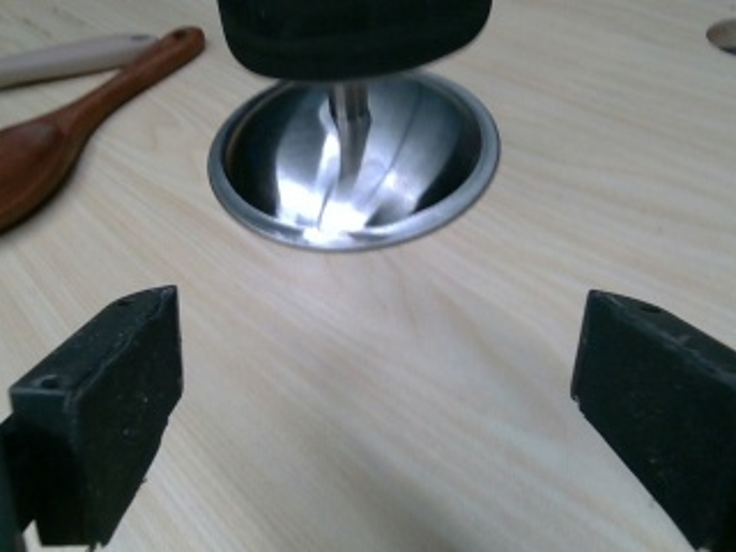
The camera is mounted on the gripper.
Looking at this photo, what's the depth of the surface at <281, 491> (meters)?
0.157 meters.
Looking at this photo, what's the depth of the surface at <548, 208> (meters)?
0.228 meters.
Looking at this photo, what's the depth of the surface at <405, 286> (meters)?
0.204 meters.
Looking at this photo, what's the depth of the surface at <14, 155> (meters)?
0.242 meters.
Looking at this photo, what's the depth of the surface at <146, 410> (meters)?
0.076 meters.
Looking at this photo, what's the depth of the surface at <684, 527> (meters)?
0.075 meters.
